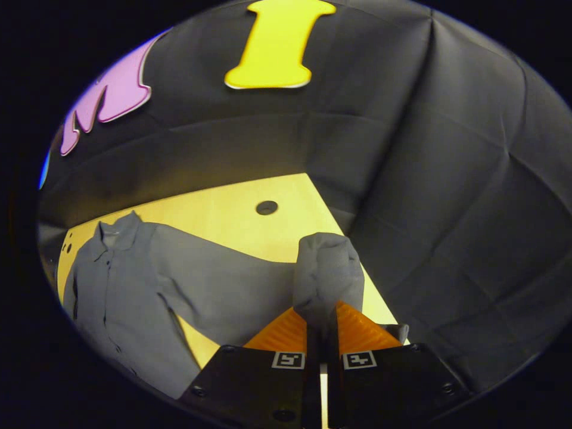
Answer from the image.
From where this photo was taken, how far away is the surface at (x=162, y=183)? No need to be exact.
Close to 42 centimeters.

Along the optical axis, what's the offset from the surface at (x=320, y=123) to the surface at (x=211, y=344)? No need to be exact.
Looks like -19 centimeters.

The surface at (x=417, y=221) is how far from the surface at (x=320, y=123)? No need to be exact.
Estimated: 36 centimeters.

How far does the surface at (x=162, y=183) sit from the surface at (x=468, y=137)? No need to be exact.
Somewhere around 71 centimeters.

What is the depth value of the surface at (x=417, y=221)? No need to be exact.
Its depth is about 39 centimeters.

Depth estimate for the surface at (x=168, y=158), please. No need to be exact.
It's 36 centimeters away.

